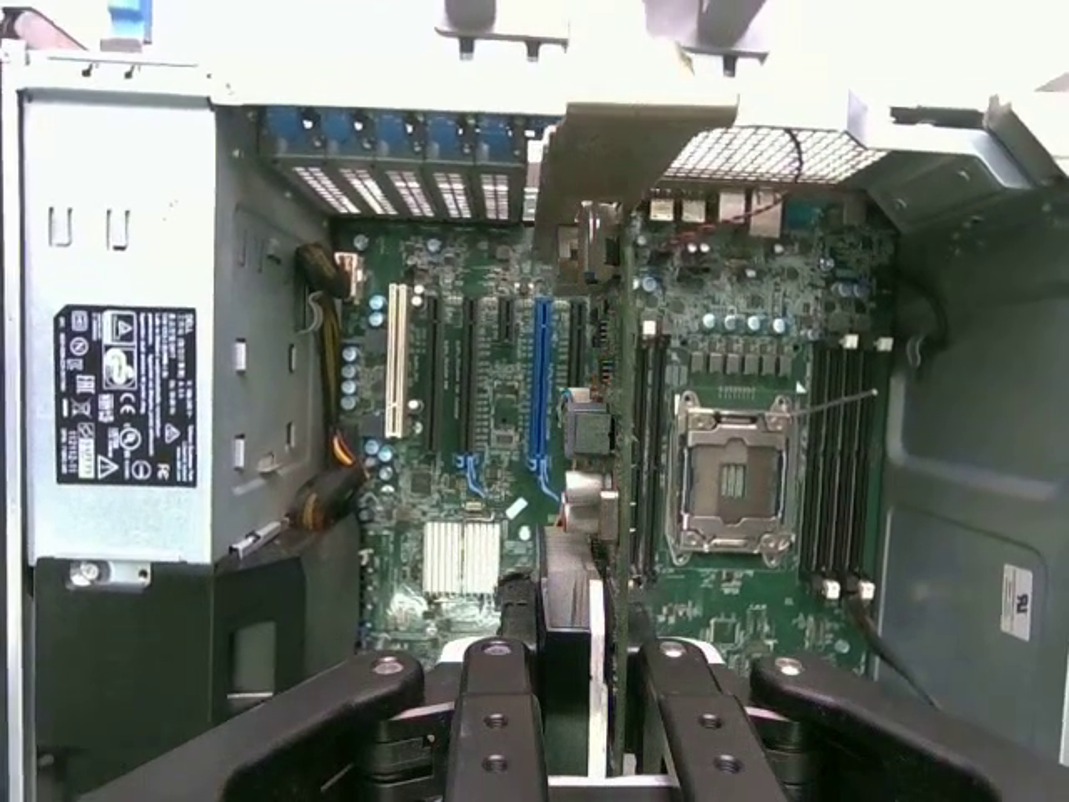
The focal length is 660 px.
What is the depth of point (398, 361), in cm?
36.6
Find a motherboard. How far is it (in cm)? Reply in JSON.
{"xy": [495, 368], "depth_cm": 38.1}
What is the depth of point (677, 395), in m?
0.38
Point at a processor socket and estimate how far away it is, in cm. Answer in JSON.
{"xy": [725, 488], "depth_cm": 38.6}
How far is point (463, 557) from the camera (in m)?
0.38
